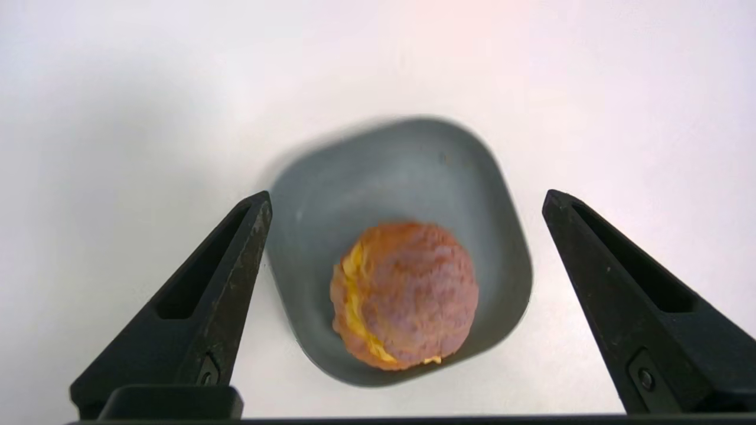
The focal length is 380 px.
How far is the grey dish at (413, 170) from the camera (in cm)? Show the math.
Real size ≈ 14.3 cm
Edge pixels: (279, 291), (515, 212)
Size in the image = √((515 - 279)² + (291 - 212)²) = 249 px
Distance from the camera = focal length · real size / size in the image = 380 · 14.3 / 249 = 21.8 cm
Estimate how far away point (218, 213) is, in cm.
23.3
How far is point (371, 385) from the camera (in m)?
0.23
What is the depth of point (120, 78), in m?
0.24
